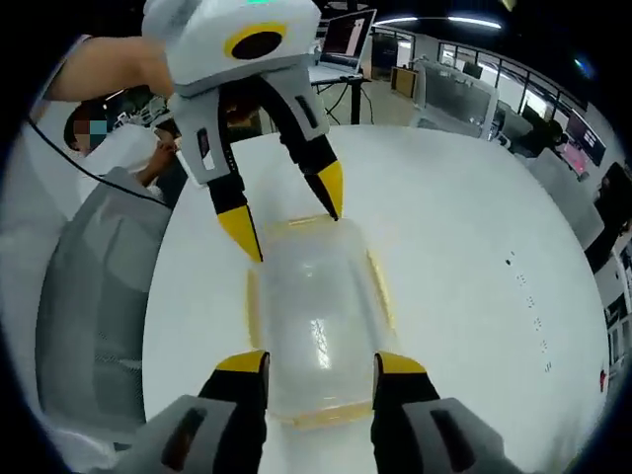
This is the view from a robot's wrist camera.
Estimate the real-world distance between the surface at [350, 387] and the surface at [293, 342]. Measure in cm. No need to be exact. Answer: 8 centimetres.
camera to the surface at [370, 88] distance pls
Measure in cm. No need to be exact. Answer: 334 centimetres.
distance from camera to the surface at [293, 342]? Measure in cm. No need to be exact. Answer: 21 centimetres.
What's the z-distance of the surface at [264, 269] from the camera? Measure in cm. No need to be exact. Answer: 26 centimetres.
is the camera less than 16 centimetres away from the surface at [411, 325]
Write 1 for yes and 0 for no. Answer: 0
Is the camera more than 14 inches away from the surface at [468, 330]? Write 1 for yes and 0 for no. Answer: 0
